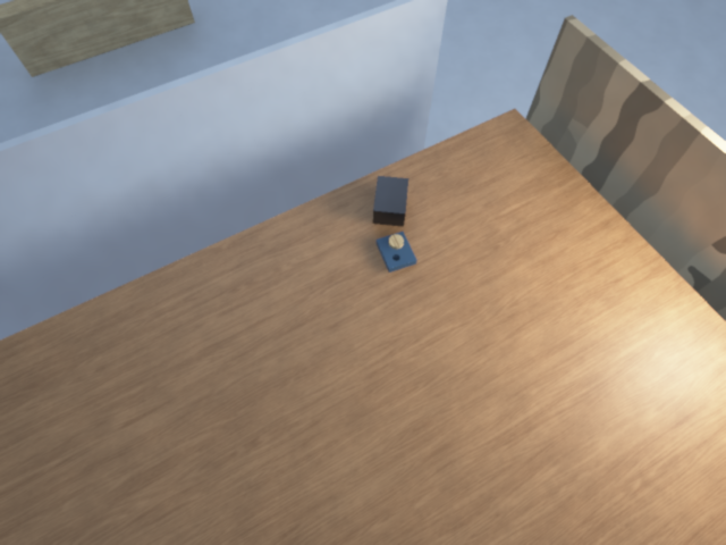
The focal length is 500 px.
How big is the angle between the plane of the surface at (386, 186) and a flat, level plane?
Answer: 0°
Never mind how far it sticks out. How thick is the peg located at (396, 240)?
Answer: 2.8 cm
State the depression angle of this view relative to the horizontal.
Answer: 62°
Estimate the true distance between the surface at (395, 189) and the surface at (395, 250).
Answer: 12.7 cm
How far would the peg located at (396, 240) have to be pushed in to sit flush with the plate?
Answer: 0.8 cm
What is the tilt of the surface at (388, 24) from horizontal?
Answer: 90°
